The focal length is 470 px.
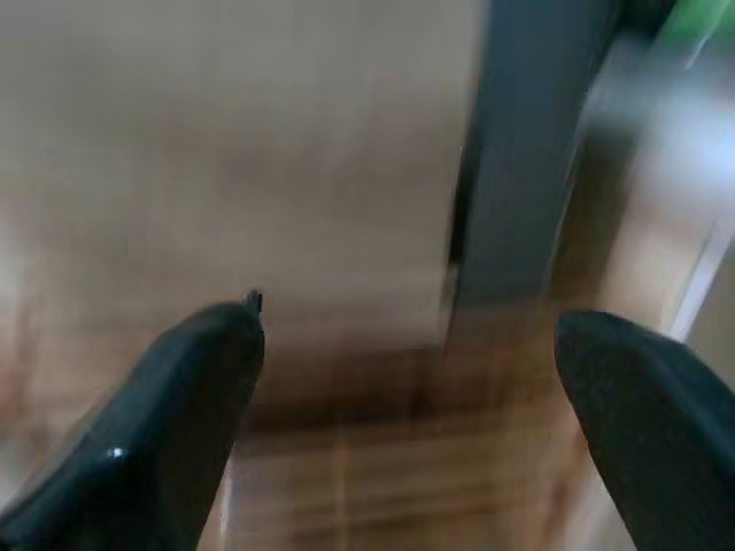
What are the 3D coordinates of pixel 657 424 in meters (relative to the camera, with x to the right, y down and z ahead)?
(0.041, 0.021, 0.067)

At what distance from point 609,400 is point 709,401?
1.7cm

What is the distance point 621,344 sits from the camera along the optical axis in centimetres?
7.6

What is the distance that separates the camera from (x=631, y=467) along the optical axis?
7.5 centimetres

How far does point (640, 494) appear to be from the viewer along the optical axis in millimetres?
73

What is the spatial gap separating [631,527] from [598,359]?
2.8 centimetres

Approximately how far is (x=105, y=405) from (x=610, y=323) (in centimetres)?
8.1

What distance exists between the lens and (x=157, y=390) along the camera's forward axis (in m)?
0.063

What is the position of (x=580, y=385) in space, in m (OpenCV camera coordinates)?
(0.040, 0.021, 0.088)

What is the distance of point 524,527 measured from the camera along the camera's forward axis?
0.832 meters

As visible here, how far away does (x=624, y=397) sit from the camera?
0.243ft

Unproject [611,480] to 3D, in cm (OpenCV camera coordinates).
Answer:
(4.2, 3.6, 8.1)

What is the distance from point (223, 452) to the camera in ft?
0.263

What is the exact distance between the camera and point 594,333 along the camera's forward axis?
8.4 cm

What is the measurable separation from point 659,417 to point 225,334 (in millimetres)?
67

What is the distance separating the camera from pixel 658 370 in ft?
0.222
